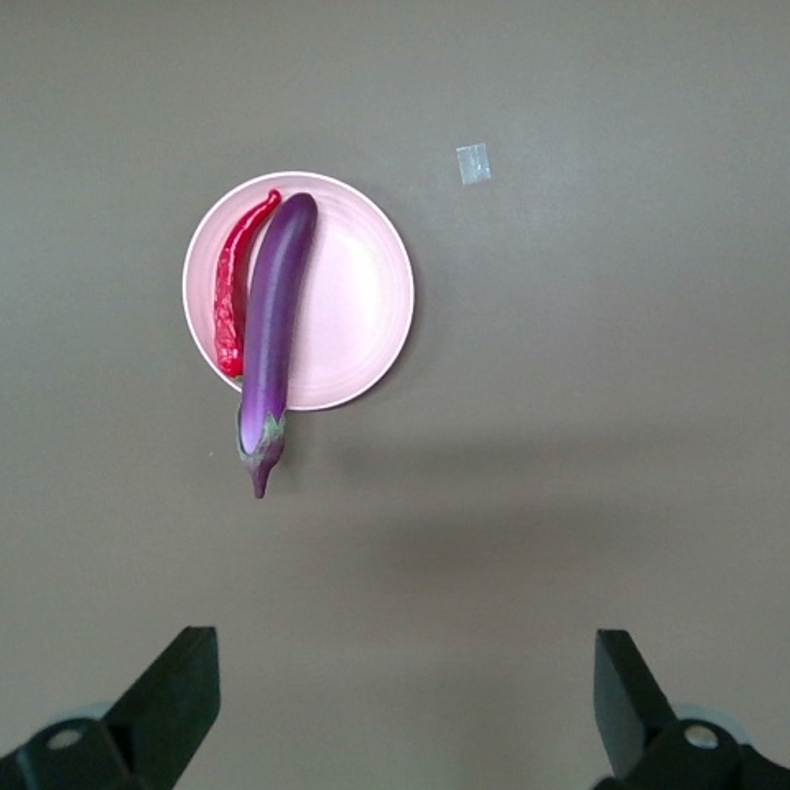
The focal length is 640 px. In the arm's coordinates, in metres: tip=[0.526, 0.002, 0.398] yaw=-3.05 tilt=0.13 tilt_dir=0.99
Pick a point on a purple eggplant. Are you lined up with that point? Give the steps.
Purple eggplant: pixel (282, 262)
Going straight down, the gripper lands at: (474, 386)
Error right in the picture ≈ -0.151 m
Error up in the picture ≈ 0.110 m
Picture right, in the arm's axes = (cos(yaw), sin(yaw)) = (cos(-3.05), sin(-3.05)) = (-0.996, -0.091)
Picture up, in the arm's axes = (-sin(yaw), cos(yaw)) = (0.091, -0.996)
Move = error right · picture right + error up · picture up = -0.151 · (-0.996, -0.091) + 0.110 · (0.091, -0.996) = (0.160, -0.096) m
New position = tip + move = (0.526, 0.002) + (0.160, -0.096) = (0.686, -0.094) m
Distance to move = √(0.160² + (-0.096)²) = 0.187 m
Lined up (within 0.02 m)? 0.187 ≥ 0.02, so no
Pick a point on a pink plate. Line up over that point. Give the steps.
Pink plate: pixel (357, 292)
Going straight down, the gripper lands at: (474, 386)
Error right in the picture ≈ -0.099 m
Error up in the picture ≈ 0.084 m
Picture right, in the arm's axes = (cos(yaw), sin(yaw)) = (cos(-3.05), sin(-3.05)) = (-0.996, -0.091)
Picture up, in the arm's axes = (-sin(yaw), cos(yaw)) = (0.091, -0.996)
Move = error right · picture right + error up · picture up = -0.099 · (-0.996, -0.091) + 0.084 · (0.091, -0.996) = (0.106, -0.075) m
New position = tip + move = (0.526, 0.002) + (0.106, -0.075) = (0.632, -0.073) m
Distance to move = √(0.106² + (-0.075)²) = 0.130 m
Lined up to begin with (within 0.02 m)? 0.130 ≥ 0.02, so no
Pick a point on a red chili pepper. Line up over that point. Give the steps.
Red chili pepper: pixel (234, 262)
Going straight down, the gripper lands at: (474, 386)
Error right in the picture ≈ -0.199 m
Error up in the picture ≈ 0.112 m
Picture right, in the arm's axes = (cos(yaw), sin(yaw)) = (cos(-3.05), sin(-3.05)) = (-0.996, -0.091)
Picture up, in the arm's axes = (-sin(yaw), cos(yaw)) = (0.091, -0.996)
Move = error right · picture right + error up · picture up = -0.199 · (-0.996, -0.091) + 0.112 · (0.091, -0.996) = (0.208, -0.093) m
New position = tip + move = (0.526, 0.002) + (0.208, -0.093) = (0.734, -0.091) m
Distance to move = √(0.208² + (-0.093)²) = 0.228 m
Lined up to begin with (within 0.02 m)? 0.228 ≥ 0.02, so no
